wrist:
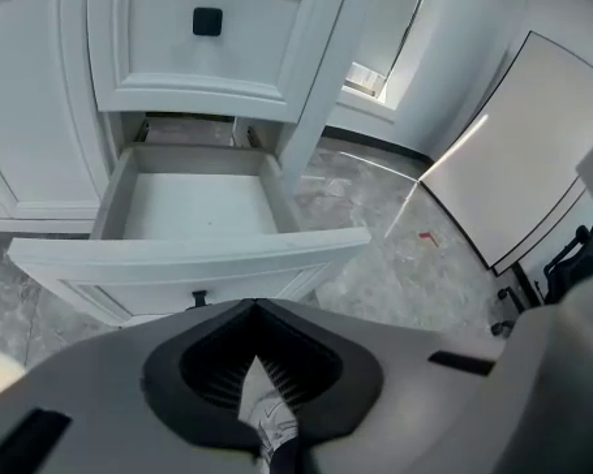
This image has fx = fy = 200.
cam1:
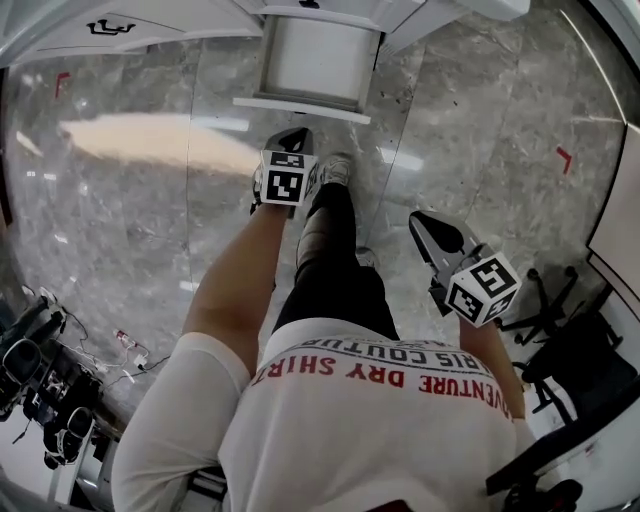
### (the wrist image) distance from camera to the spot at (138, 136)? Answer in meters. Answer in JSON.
{"value_m": 0.310}

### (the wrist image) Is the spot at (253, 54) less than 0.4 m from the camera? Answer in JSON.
{"value": true}

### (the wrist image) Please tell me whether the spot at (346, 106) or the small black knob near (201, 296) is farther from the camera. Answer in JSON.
{"value": "spot at (346, 106)"}

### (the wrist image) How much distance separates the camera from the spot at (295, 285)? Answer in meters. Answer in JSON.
{"value_m": 0.259}

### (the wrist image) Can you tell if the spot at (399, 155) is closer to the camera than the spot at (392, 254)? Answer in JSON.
{"value": false}

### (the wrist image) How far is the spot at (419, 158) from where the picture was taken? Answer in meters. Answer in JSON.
{"value_m": 2.128}

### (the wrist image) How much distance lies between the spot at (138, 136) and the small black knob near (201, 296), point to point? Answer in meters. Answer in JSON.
{"value_m": 0.396}

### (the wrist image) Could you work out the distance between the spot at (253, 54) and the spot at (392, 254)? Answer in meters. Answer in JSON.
{"value_m": 0.943}

